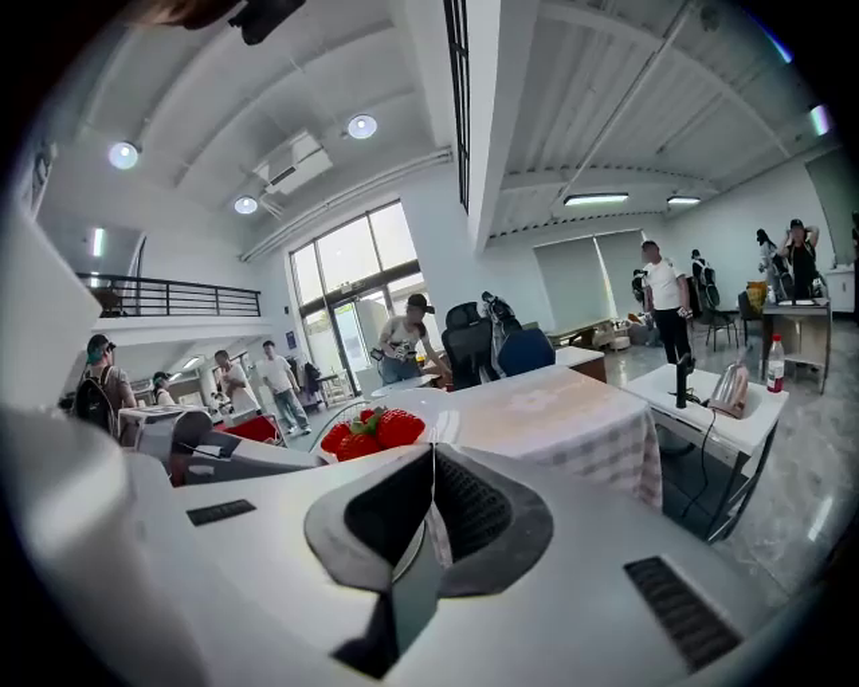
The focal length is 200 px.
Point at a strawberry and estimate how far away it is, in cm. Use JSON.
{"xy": [397, 428], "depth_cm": 16.1}
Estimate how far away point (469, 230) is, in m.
3.696
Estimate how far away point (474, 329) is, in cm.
154.8
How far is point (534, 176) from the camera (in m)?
1.930
